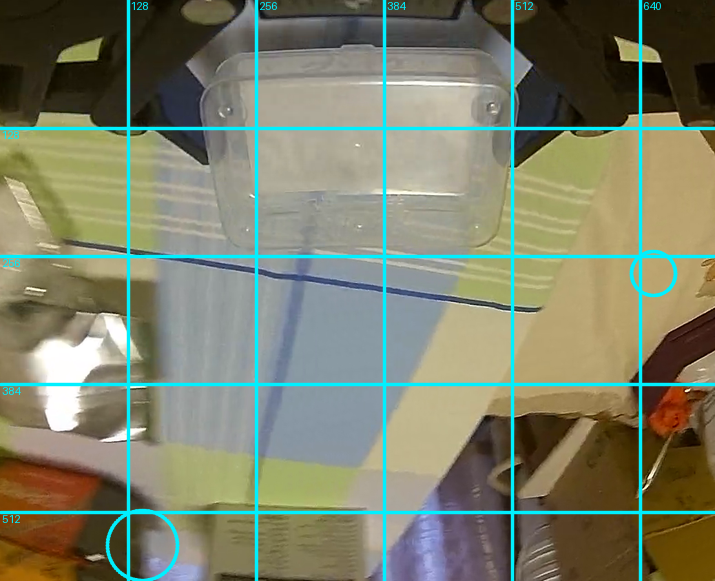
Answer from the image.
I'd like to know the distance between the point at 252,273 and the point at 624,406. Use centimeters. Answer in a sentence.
Taking depth into account, the point at 252,273 and the point at 624,406 are 80.0 cm apart.

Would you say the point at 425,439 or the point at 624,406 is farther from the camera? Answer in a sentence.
Of the pair the point at 425,439 and the point at 624,406, the one farther out is the point at 624,406.

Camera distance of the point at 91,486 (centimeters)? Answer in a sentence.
By my estimate, the point at 91,486 is 36.5 cm from the camera.

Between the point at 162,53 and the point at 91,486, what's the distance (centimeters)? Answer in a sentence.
As the crow flies, the point at 162,53 to the point at 91,486 is 40.5 cm.

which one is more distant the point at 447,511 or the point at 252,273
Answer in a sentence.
For the point at 447,511 versus the point at 252,273, the deeper object is the point at 447,511.

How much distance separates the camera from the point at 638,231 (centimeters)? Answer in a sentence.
The point at 638,231 is at a depth of 54.9 cm.

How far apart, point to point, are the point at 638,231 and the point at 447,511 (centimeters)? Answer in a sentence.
The point at 447,511 lies at a distance from the point at 638,231 of about 116.0 cm.

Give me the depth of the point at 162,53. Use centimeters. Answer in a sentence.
The depth of the point at 162,53 is 6.9 cm.

